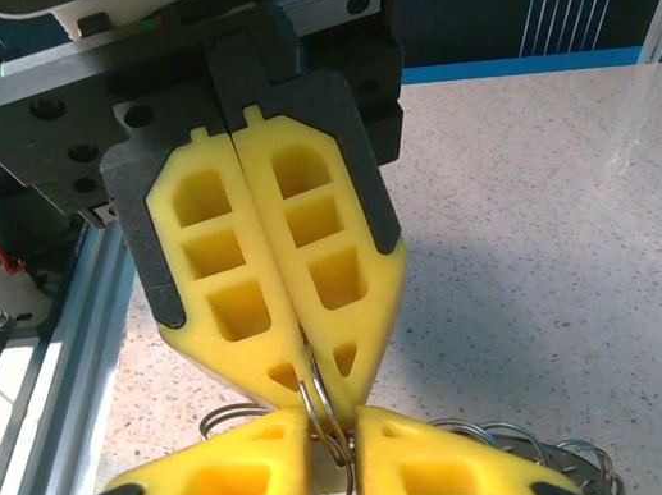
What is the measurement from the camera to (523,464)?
68 millimetres

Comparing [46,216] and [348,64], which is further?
[46,216]

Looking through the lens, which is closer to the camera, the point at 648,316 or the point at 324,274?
the point at 324,274

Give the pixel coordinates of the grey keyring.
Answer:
(529, 452)

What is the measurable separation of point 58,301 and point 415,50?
0.54m

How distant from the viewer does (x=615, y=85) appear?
0.61m

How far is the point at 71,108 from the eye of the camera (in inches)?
4.23

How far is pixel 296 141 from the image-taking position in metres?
0.10

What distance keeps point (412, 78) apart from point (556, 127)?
20.5 centimetres

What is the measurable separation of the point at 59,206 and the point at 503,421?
252mm

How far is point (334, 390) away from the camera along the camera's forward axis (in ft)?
0.31

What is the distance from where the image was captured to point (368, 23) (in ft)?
0.44

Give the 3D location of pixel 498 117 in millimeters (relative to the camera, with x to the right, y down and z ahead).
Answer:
(186, -145, 556)

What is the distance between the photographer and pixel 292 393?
0.10 m

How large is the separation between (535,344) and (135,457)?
0.25 m

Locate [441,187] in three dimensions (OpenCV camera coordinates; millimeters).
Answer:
(100, -55, 458)

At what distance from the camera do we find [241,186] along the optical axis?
9.9cm

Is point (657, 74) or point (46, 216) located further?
point (657, 74)
